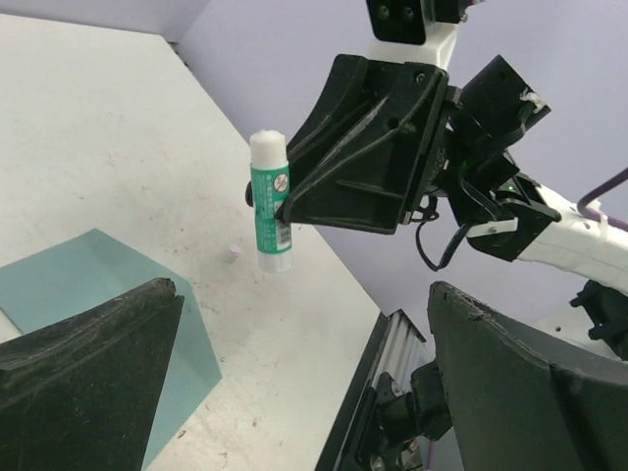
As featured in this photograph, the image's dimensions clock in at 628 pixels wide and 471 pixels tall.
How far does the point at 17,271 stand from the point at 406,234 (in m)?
0.67

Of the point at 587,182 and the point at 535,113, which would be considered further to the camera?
the point at 587,182

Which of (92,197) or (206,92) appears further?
(206,92)

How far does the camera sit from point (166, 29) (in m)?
0.83

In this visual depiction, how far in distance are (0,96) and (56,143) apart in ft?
0.24

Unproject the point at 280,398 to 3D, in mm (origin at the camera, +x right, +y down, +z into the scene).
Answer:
(-43, 208, 537)

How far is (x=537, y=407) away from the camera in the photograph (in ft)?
0.24

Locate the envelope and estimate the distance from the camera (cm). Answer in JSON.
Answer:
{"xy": [88, 285], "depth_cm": 43.0}

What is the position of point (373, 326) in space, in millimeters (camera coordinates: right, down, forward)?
(115, 175, 816)

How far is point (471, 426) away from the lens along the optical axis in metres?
0.11

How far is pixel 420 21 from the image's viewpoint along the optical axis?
25.3 cm

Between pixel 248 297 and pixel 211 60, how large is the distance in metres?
0.55

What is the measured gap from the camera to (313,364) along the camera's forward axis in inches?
24.43

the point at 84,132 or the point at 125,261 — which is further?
the point at 84,132

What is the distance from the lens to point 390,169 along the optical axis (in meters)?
0.25

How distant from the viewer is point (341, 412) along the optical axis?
1.996 feet

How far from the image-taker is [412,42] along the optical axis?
265 millimetres

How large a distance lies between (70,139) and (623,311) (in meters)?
0.67
